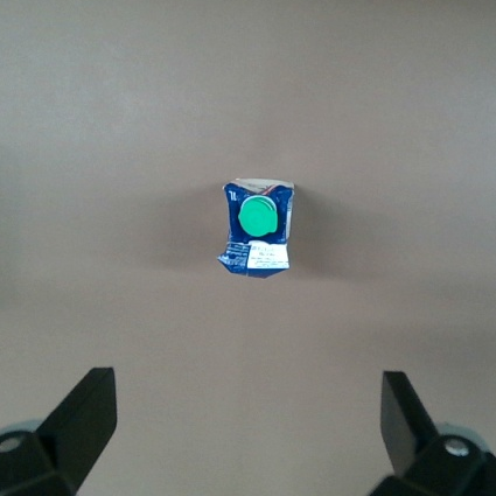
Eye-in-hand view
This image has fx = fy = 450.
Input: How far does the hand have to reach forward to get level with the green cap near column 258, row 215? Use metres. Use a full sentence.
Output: Moving straight along its axis, the tool tip reaches the level of the green cap near column 258, row 215 after 0.220 metres.
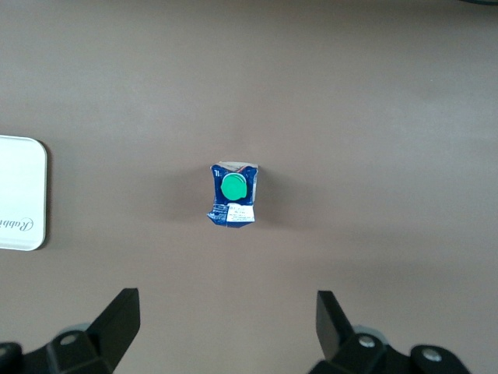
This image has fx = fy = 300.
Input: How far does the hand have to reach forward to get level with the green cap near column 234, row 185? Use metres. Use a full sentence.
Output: Moving straight along its axis, the tool tip reaches the level of the green cap near column 234, row 185 after 0.220 metres.
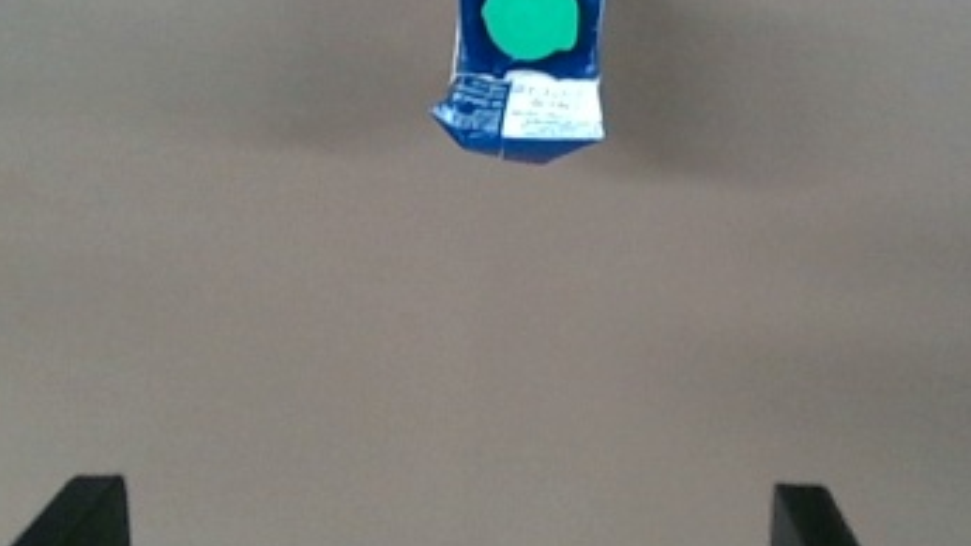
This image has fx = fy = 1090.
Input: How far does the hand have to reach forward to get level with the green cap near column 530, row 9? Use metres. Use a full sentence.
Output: Moving straight along its axis, the tool tip reaches the level of the green cap near column 530, row 9 after 0.219 metres.
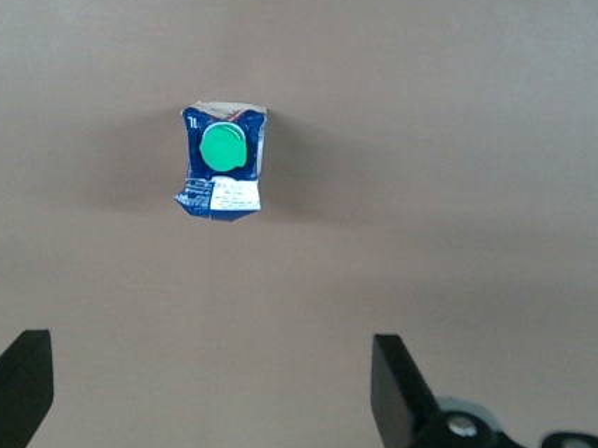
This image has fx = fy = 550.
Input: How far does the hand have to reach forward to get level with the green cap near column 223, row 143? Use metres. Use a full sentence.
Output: Moving straight along its axis, the tool tip reaches the level of the green cap near column 223, row 143 after 0.220 metres.
